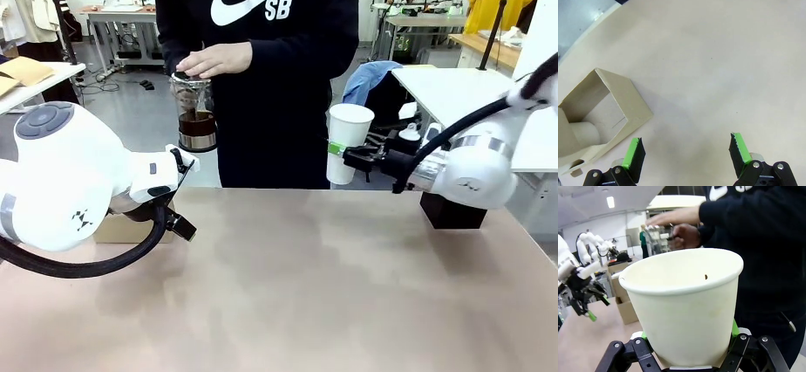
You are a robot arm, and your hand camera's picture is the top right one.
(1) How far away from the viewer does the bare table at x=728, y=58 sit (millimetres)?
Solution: about 239mm
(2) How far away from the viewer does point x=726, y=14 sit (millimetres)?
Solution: about 248mm
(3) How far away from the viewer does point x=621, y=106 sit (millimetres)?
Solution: about 168mm
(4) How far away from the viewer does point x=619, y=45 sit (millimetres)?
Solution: about 277mm
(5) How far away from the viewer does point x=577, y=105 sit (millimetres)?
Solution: about 215mm
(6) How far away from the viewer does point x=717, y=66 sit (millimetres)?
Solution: about 241mm
